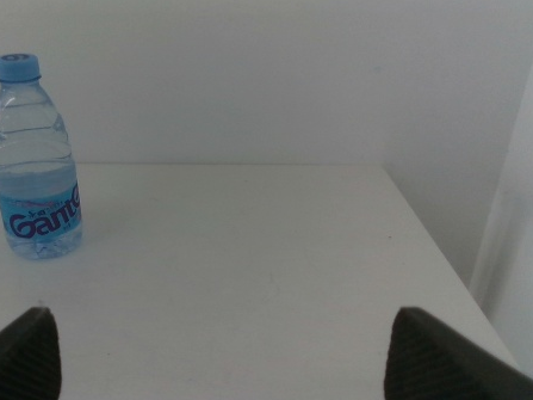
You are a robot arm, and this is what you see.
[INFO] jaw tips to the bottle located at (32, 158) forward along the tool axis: 30.6 centimeters
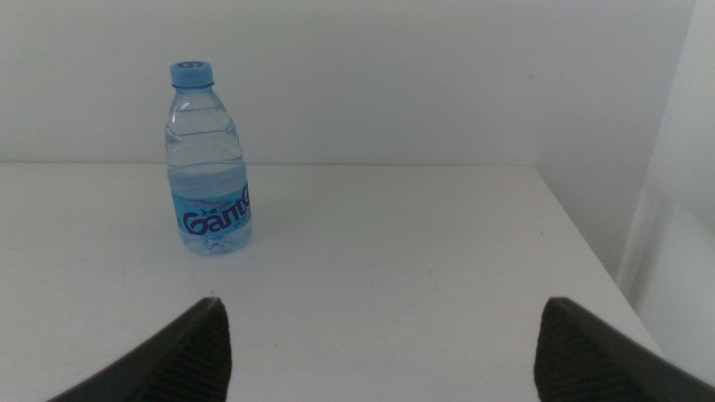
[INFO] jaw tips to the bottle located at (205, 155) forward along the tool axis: 30.5 centimeters
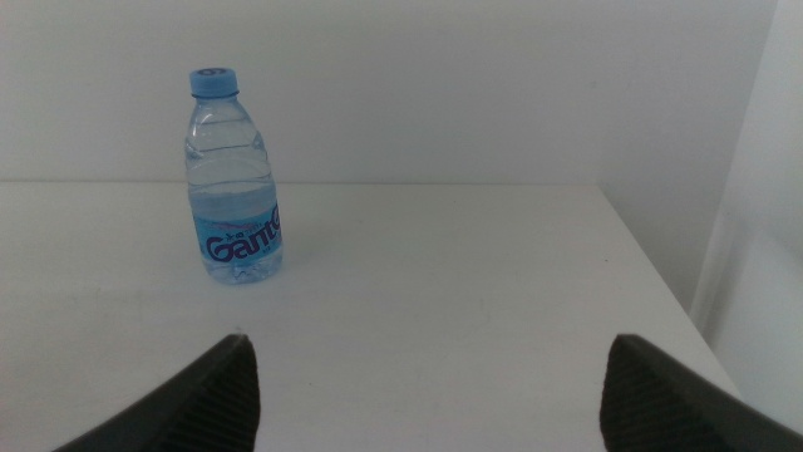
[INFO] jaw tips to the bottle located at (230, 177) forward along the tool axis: 30.6 centimeters
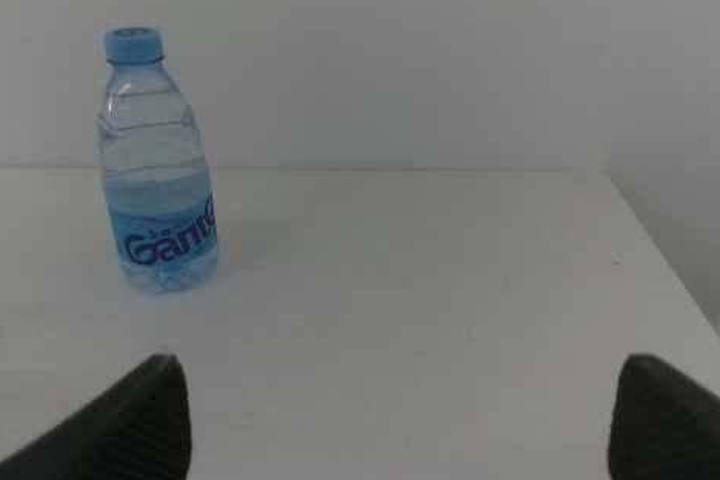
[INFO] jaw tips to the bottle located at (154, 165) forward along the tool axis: 30.6 centimeters
